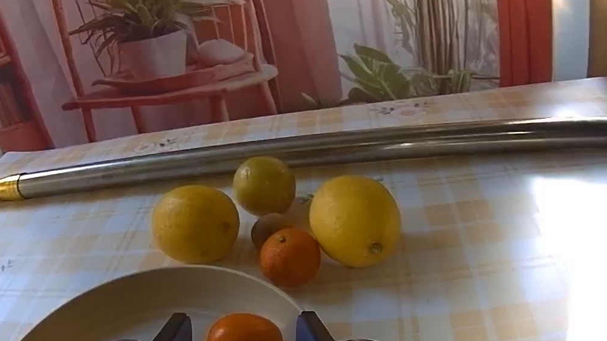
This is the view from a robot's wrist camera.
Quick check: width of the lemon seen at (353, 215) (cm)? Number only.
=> 5.5
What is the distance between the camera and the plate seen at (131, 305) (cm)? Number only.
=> 27.8
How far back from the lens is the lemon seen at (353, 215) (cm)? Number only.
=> 25.6
